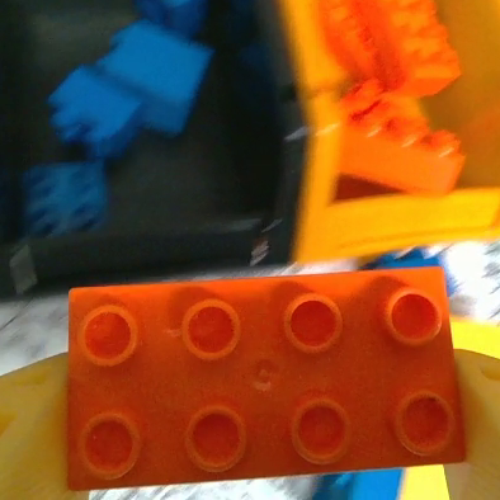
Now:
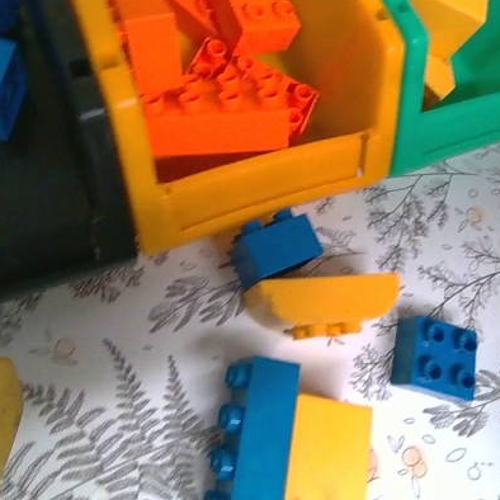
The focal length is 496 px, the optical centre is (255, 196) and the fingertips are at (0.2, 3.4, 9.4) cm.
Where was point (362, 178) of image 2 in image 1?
[496, 231]
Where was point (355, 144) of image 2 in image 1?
[499, 198]
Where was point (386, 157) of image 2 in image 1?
out of view
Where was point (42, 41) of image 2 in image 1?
[227, 56]
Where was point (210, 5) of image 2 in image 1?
[375, 46]
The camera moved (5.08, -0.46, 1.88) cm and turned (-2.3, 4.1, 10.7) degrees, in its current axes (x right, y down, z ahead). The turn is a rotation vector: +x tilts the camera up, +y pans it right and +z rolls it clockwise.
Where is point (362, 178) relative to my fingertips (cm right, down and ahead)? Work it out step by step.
Same point in image 1: (496, 231)
Lens distortion: small
Without the rotation = (496, 231) rotated by (2.3, -4.1, -10.7) degrees = (454, 170)
Shift in x = 454 - 362 = 92 px
Pixels from centre = 454 - 255 = 199 px
Depth = (focal length · move right - pixels from centre · move ahead) / shift = (496 · 5.08 - 199 · 1.88) / 92 = (2519.68 - 374.12) / 92 = 2145.56 / 92 = 23.3 cm
Right of the camera = (x - centre x) · depth / focal length = (362 - 255) · 23.3 / 496 = 5.0 cm
Down from the camera = (y - centre y) · depth / focal length = (178 - 196) · 23.3 / 496 = -0.8 cm
Offset = (right, down, depth) - fingertips = (5.0, -0.8, 23.3) - (0.2, 3.4, 9.4) = (4.8, -4.2, 13.9) cm
Would the fingertips close on that exact spot? no
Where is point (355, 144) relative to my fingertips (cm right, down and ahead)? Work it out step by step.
Same point in image 1: (499, 198)
Lens distortion: small
Without the rotation = (499, 198) rotated by (2.3, -4.1, -10.7) degrees = (452, 138)
Shift in x = 452 - 355 = 97 px
Pixels from centre = 452 - 255 = 197 px
Depth = (focal length · move right - pixels from centre · move ahead) / shift = (496 · 5.08 - 197 · 1.88) / 97 = (2519.68 - 370.36) / 97 = 2149.32 / 97 = 22.2 cm
Right of the camera = (x - centre x) · depth / focal length = (355 - 255) · 22.2 / 496 = 4.5 cm
Down from the camera = (y - centre y) · depth / focal length = (144 - 196) · 22.2 / 496 = -2.3 cm
Offset = (right, down, depth) - fingertips = (4.5, -2.3, 22.2) - (0.2, 3.4, 9.4) = (4.3, -5.7, 12.8) cm
Would the fingertips close on that exact spot? no
